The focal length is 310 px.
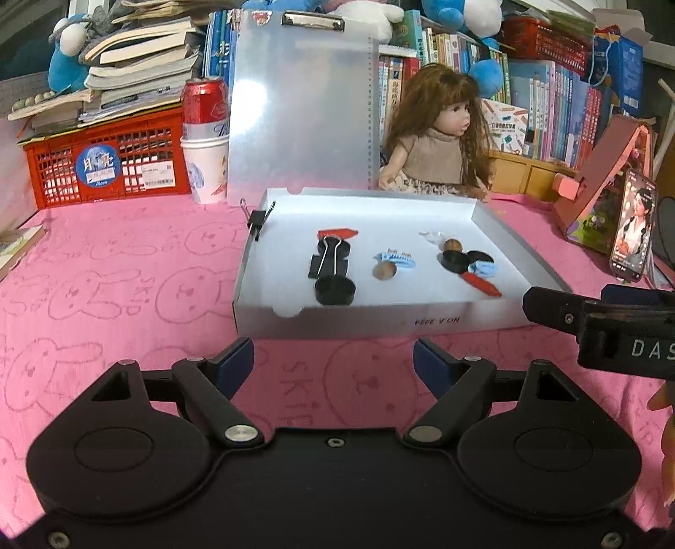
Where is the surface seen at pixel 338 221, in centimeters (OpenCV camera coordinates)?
(0.3, -5.5, 38.5)

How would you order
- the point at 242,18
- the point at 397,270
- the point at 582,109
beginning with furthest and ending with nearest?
the point at 582,109 > the point at 242,18 > the point at 397,270

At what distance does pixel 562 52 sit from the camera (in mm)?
430

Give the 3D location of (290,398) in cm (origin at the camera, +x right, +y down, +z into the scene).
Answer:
(-2.8, 8.3, 18.4)

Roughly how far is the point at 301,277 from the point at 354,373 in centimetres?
11.2

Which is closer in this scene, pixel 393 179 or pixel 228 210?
pixel 228 210

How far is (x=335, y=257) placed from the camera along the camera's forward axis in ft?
0.948

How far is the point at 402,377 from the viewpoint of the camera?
0.665ft

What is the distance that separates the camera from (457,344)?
0.229 m

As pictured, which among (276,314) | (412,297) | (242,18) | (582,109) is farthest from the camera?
(582,109)

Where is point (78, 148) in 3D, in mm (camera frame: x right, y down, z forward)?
(-451, -206, 384)

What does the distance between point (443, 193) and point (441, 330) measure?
306 millimetres

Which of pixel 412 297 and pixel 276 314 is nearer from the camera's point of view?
pixel 276 314

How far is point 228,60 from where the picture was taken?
0.382 meters

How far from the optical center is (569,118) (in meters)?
0.515

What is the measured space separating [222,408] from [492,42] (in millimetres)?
754

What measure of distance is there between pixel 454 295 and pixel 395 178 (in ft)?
0.780

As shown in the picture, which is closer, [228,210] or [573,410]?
[573,410]

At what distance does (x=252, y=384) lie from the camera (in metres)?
0.189

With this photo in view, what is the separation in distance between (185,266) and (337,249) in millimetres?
156

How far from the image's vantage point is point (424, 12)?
45.9 centimetres

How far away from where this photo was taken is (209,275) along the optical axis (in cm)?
28.2

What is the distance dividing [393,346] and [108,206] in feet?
1.609
